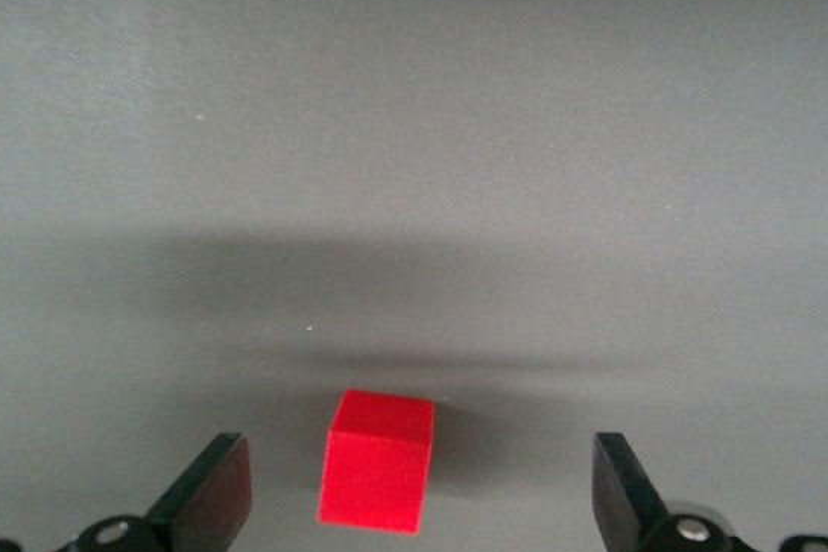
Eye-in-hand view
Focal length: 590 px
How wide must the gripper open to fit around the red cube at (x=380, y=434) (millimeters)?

roughly 35 mm

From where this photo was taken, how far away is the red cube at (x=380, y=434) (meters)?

roughly 0.201 m

